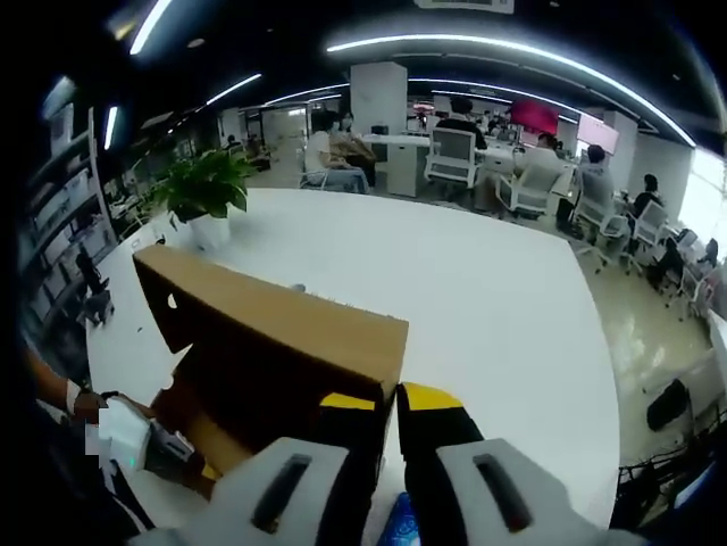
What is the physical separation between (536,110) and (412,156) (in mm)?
1847

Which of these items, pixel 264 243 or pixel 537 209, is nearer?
pixel 264 243

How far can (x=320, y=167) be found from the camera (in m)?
2.093

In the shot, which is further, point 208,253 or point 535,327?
point 208,253

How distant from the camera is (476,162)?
2.081 m

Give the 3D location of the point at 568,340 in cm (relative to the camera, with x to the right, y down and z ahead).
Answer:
(38.9, 12.7, 35.9)

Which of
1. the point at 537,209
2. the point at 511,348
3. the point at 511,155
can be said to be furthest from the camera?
the point at 511,155

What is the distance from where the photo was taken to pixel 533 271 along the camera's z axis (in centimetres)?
53.7

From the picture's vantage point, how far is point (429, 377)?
1.120ft

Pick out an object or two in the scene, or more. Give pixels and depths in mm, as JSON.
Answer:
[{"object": "potted plant", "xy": [205, 188], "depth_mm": 513}]

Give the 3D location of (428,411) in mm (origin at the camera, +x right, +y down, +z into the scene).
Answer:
(19, 50, 79)

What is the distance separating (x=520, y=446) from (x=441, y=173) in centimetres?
239.2

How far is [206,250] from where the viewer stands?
2.202 ft

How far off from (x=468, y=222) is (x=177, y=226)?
4.420 ft

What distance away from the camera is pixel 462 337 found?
39.8cm

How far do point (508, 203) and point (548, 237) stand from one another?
160.4cm

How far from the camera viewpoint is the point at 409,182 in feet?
9.521

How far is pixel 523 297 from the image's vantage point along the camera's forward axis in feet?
1.531
